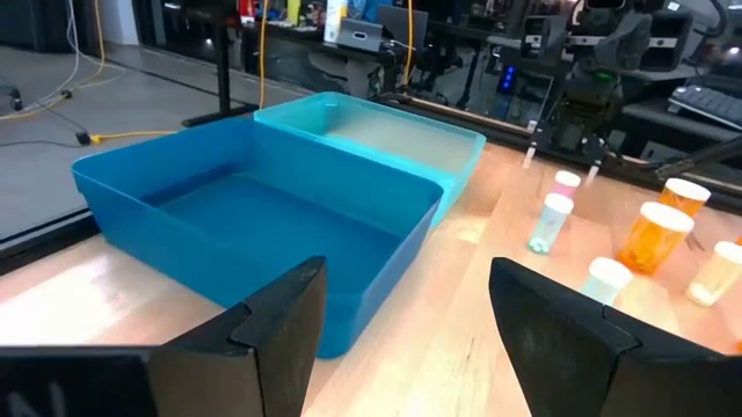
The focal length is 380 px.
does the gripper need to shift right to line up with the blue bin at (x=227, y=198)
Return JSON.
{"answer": false}
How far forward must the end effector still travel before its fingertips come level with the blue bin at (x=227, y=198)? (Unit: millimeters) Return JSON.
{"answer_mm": 284}
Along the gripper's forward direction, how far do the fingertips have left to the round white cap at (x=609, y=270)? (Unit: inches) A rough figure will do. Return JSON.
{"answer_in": 6}
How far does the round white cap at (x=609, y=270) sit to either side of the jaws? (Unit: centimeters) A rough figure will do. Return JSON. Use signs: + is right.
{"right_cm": 17}
